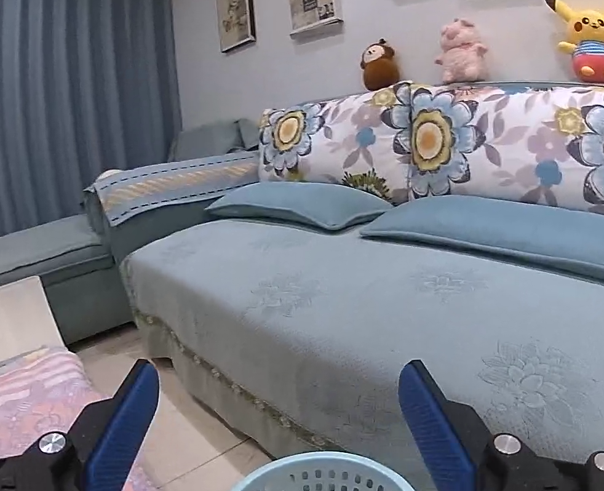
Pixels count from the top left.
Of the point at (296, 246) and the point at (333, 200), the lower depth value goes to the point at (296, 246).
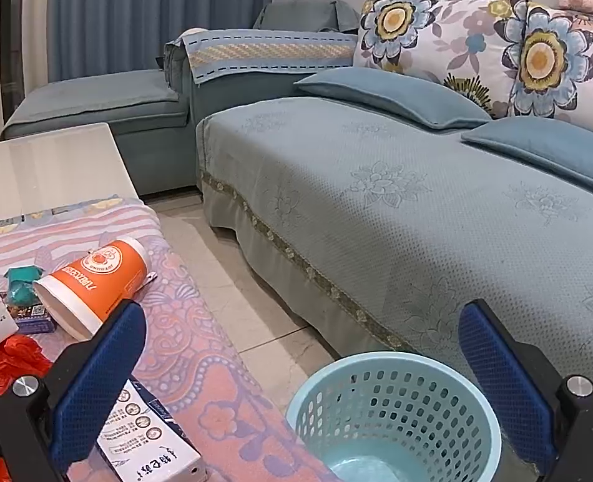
Of the point at (230, 117) and the point at (140, 233), the lower depth value goes to the point at (140, 233).
